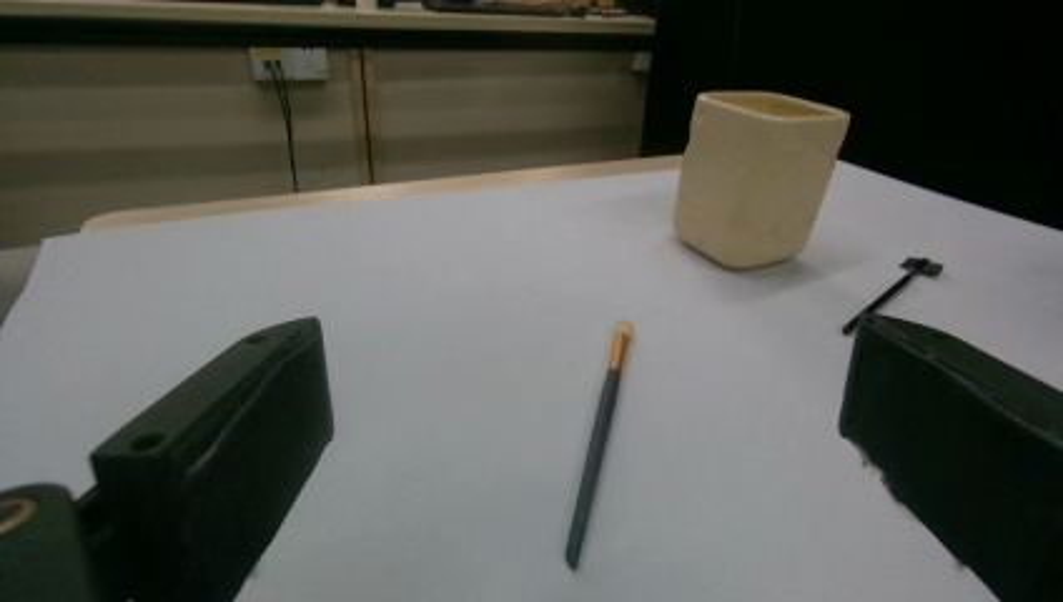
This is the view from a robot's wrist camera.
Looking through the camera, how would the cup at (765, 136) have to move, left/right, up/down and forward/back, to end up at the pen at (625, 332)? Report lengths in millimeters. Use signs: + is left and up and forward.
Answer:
(+96, -122, -39)
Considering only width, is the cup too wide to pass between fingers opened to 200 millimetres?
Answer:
No
